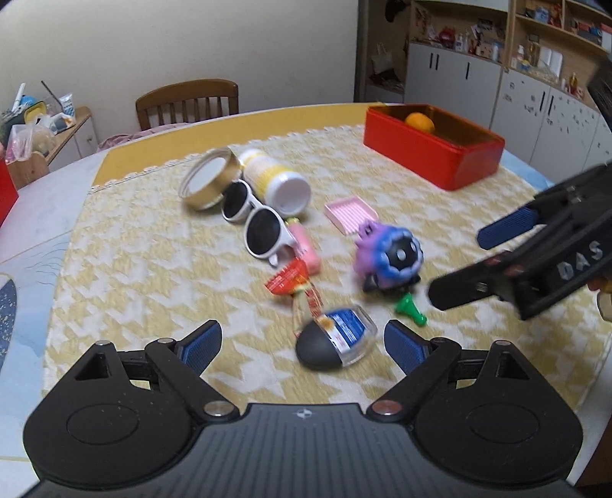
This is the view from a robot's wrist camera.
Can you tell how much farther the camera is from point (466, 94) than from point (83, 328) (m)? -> 1.563 meters
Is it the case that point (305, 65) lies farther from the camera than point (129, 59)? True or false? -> True
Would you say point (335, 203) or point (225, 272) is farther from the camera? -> Point (335, 203)
